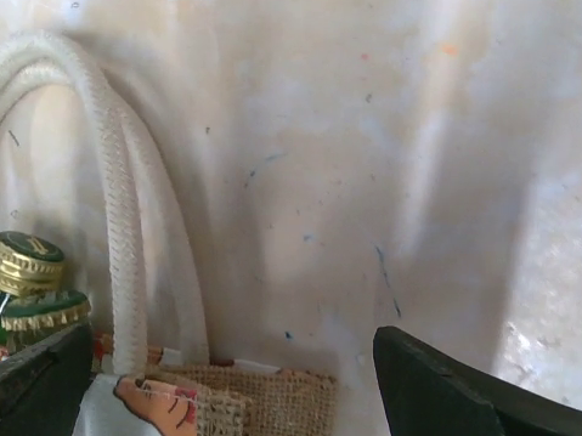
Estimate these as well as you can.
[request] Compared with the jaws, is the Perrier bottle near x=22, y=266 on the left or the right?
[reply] left
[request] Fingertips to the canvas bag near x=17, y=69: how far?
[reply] 127 millimetres
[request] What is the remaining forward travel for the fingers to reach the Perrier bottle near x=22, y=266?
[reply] 28 millimetres
